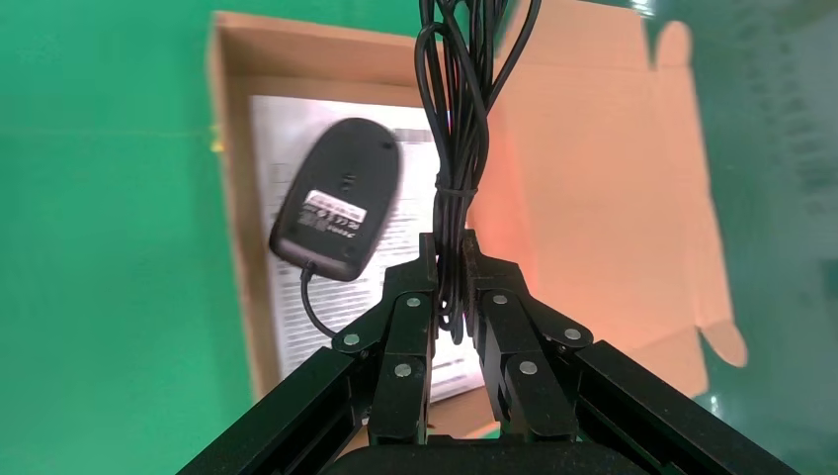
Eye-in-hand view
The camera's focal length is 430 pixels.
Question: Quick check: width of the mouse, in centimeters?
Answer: 6.0

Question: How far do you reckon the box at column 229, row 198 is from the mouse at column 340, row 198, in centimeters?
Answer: 6.1

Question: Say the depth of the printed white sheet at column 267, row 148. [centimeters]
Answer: 26.3

